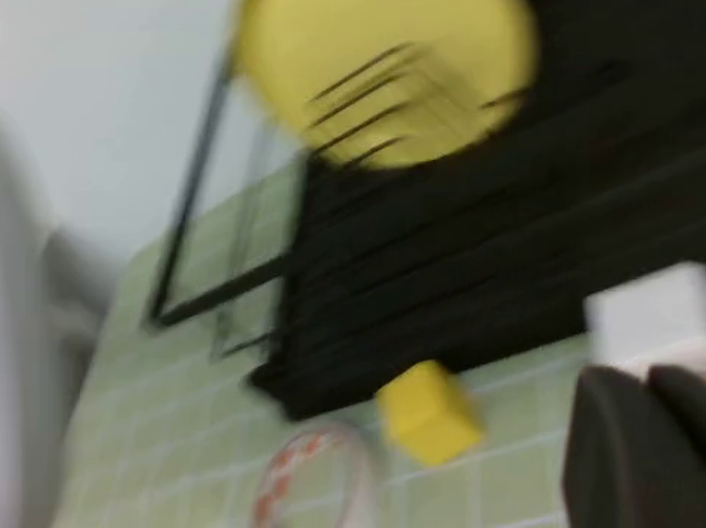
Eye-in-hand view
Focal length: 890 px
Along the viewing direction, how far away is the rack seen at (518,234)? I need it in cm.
50.4 cm.
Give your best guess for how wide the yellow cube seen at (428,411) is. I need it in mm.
49 mm.
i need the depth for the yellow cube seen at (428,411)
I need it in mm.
476 mm.
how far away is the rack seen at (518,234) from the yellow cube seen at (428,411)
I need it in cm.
11.2 cm.
